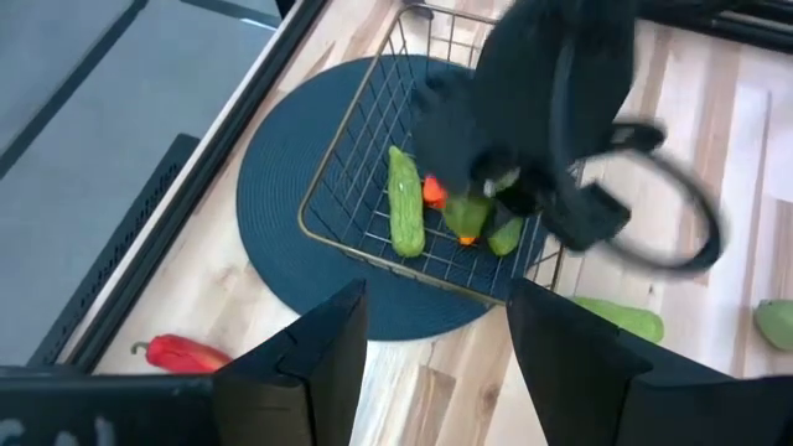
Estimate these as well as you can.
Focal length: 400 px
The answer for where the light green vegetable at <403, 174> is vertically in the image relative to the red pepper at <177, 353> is up.
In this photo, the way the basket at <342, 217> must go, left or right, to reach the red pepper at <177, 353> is left.
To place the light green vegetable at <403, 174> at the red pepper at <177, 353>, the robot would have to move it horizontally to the left in the image.
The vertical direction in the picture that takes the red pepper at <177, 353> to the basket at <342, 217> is up.
